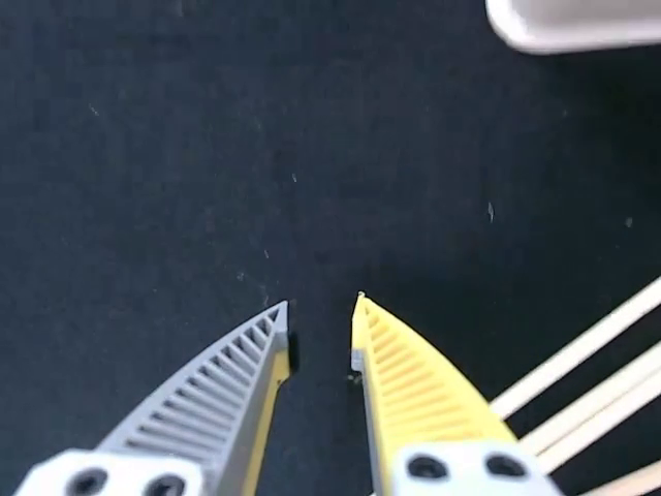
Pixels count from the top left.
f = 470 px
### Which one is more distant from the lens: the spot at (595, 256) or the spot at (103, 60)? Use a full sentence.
Of the spot at (595, 256) and the spot at (103, 60), the more remote from the camera is the spot at (103, 60).

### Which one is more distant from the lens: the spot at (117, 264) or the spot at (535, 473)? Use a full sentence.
Of the spot at (117, 264) and the spot at (535, 473), the more remote from the camera is the spot at (117, 264).

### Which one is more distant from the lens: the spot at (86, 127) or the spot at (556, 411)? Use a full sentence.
Of the spot at (86, 127) and the spot at (556, 411), the more remote from the camera is the spot at (86, 127).

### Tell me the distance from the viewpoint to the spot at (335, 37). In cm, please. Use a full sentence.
The camera sees the spot at (335, 37) at a depth of 16.5 centimeters.

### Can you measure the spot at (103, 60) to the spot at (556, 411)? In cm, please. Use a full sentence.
The actual distance between the spot at (103, 60) and the spot at (556, 411) is close to 19.4 centimeters.

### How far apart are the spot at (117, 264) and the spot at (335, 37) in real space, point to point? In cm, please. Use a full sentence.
The spot at (117, 264) and the spot at (335, 37) are 10.9 centimeters apart.

